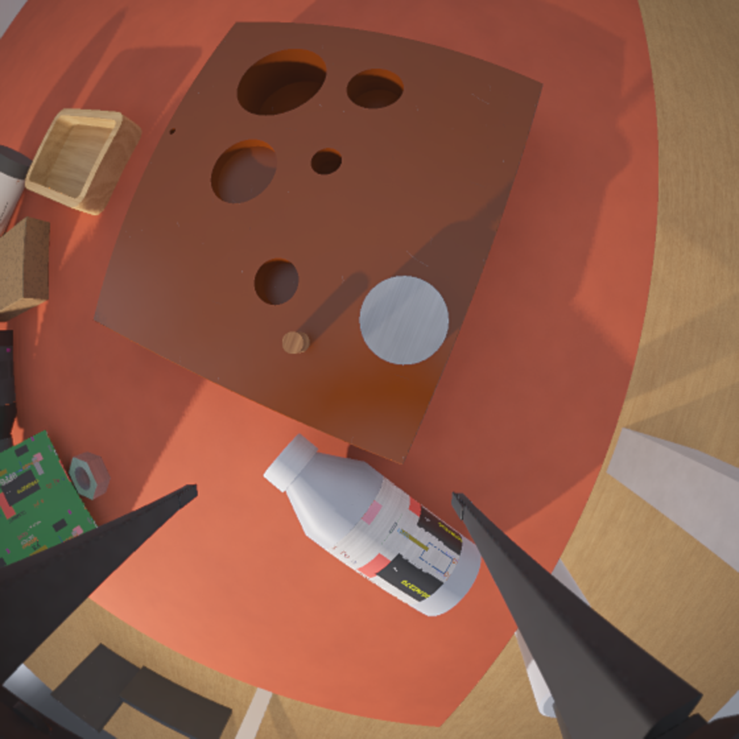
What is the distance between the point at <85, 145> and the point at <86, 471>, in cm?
27.6 cm

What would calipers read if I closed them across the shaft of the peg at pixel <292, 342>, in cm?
0.9 cm

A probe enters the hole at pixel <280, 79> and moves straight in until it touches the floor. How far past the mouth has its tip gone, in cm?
3.4 cm

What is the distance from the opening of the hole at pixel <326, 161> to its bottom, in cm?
1.5 cm

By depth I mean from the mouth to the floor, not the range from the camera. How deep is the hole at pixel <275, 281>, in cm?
1.3 cm

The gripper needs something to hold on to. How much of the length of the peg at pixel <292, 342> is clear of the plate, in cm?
1.1 cm

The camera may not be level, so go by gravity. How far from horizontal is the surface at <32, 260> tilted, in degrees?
90 degrees

